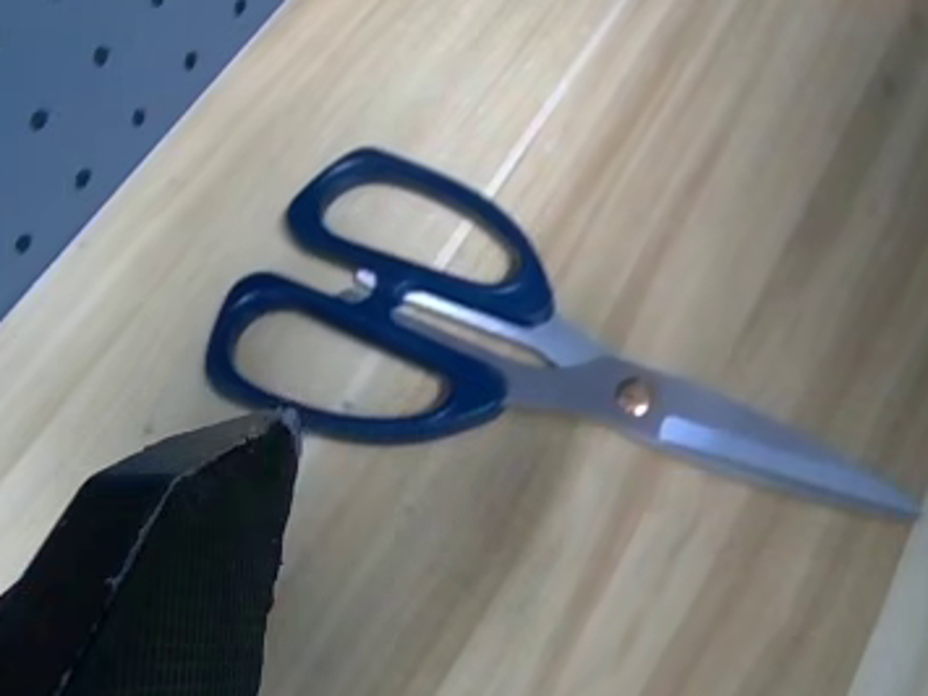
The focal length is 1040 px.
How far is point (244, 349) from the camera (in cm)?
27.4
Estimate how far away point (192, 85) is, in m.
0.309
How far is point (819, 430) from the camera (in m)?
0.257
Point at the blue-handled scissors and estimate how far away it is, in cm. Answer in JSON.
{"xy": [403, 299], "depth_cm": 27.3}
